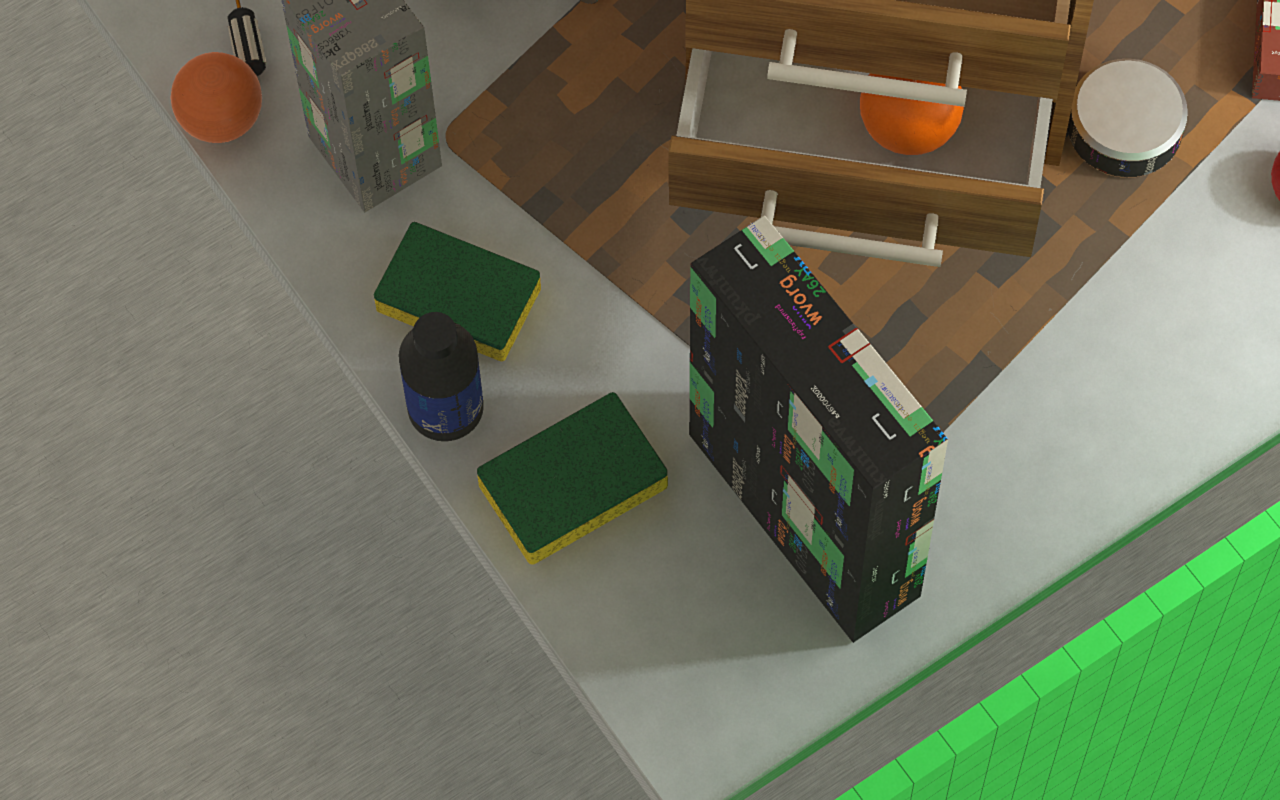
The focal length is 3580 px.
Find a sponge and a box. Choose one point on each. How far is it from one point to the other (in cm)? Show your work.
Sponge: pixel (572, 478), depth ~ 251.2 cm
Box: pixel (365, 92), depth ~ 248.4 cm
Gap in the image plane ~ 30.4 cm
Depth gap = 251.2 - 248.4 = 2.8 cm
Distance = sqrt(gap in the image plane**2 + depth gap**2) = sqrt(30.4**2 + 2.8**2) = 30.5 cm
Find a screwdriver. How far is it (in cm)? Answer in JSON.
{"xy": [246, 38], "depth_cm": 266.8}
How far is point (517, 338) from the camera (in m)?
2.589
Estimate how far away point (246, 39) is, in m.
2.668
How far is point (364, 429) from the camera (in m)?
3.514
